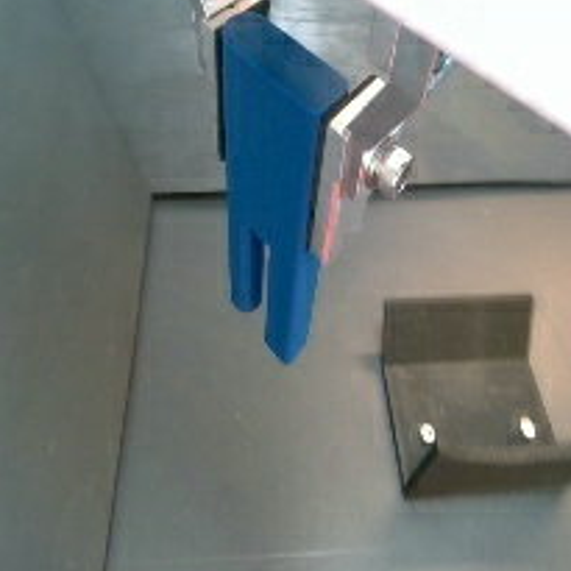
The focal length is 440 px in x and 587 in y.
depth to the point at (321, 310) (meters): 0.386
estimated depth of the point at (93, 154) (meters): 0.376
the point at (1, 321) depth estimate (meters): 0.271
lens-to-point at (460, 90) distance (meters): 0.437
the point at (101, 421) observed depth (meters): 0.310
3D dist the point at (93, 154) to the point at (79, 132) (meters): 0.018
